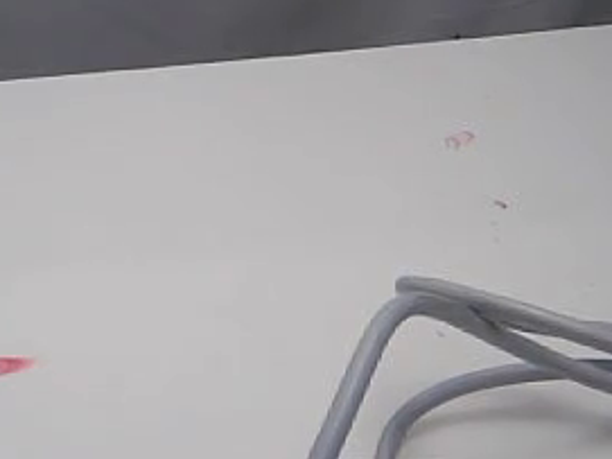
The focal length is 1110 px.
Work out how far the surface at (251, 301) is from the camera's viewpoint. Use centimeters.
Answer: 45.8 centimeters
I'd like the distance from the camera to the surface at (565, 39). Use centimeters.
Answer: 64.2 centimeters
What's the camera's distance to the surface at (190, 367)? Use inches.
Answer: 16.7 inches
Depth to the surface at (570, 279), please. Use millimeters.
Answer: 443 millimeters
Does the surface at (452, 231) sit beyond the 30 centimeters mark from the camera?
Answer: Yes
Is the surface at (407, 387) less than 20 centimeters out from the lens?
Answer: No
